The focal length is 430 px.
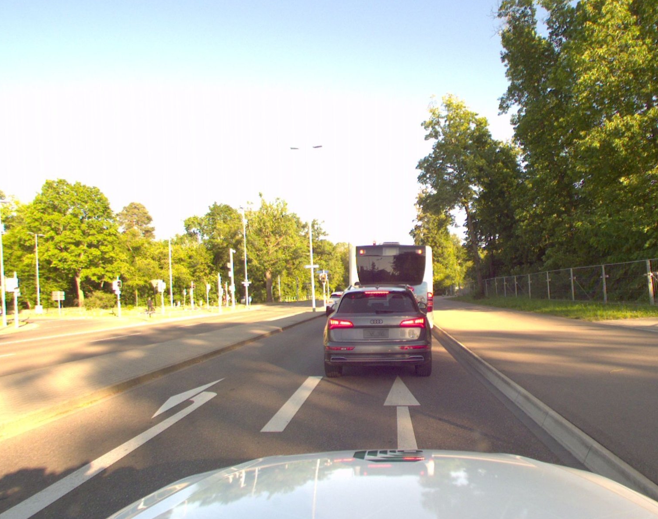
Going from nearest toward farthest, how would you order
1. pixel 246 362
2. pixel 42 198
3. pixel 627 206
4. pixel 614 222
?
pixel 246 362 < pixel 614 222 < pixel 627 206 < pixel 42 198

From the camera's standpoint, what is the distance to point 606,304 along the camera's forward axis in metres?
17.2

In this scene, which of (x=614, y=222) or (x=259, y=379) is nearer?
(x=259, y=379)

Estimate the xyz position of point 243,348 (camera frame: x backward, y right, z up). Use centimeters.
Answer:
(-1194, -224, -245)

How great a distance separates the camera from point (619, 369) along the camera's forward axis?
586 centimetres

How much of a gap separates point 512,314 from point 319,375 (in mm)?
13696

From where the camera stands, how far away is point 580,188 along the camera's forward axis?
2118 centimetres

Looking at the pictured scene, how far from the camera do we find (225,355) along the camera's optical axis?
10.8 meters

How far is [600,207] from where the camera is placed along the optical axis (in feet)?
70.2

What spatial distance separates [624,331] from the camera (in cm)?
982

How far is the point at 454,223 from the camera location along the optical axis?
43.2 metres

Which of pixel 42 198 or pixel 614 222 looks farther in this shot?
pixel 42 198

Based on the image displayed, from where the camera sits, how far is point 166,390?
276 inches

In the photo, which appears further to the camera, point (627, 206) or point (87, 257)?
point (87, 257)

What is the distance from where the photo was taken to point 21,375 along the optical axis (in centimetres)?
824

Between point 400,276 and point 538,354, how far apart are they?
5.40 metres

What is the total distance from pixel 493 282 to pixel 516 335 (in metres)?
35.2

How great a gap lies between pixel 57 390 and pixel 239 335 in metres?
8.05

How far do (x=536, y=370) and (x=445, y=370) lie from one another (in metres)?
1.83

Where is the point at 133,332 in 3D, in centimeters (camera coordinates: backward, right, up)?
(-1910, -809, -314)

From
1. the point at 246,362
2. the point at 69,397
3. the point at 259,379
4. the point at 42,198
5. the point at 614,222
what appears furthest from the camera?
the point at 42,198

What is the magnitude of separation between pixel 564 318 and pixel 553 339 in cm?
590

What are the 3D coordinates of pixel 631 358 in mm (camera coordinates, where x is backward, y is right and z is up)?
(-6507, 5135, -1655)
